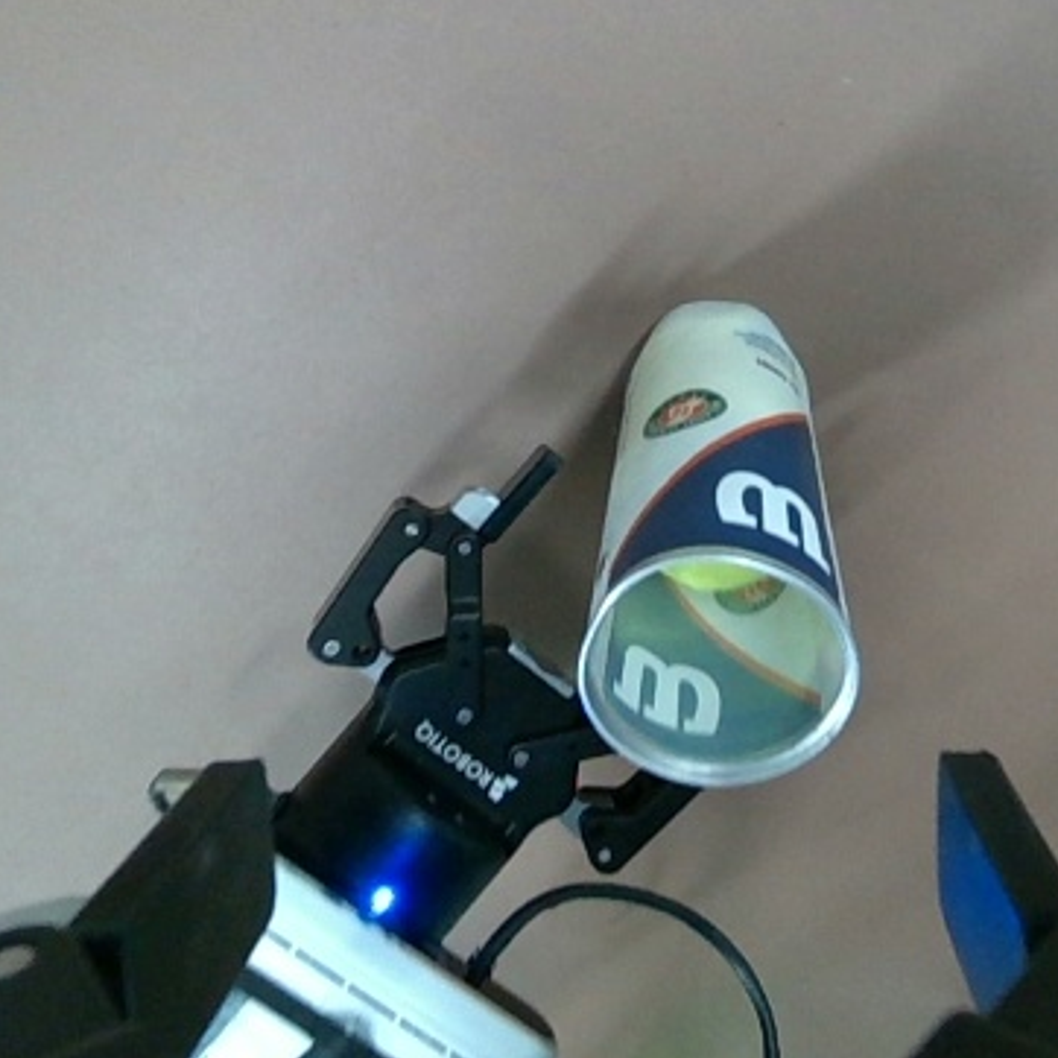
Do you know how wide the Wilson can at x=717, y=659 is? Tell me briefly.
Around 6.1 centimetres, I'd say.

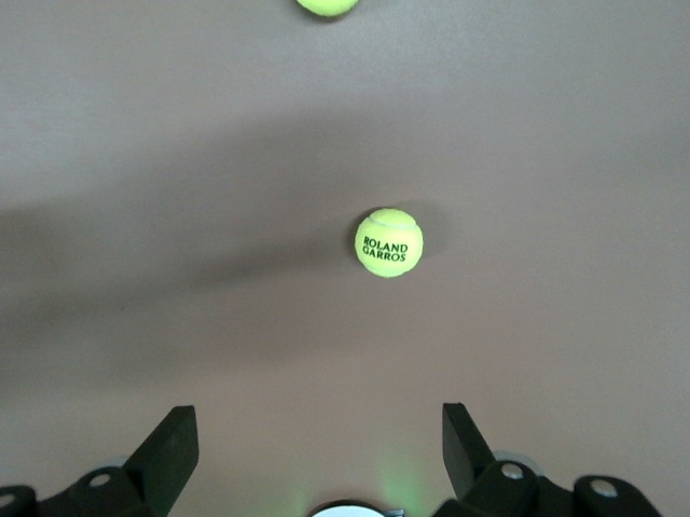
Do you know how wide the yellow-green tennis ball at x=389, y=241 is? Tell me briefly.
Around 6.5 centimetres, I'd say.

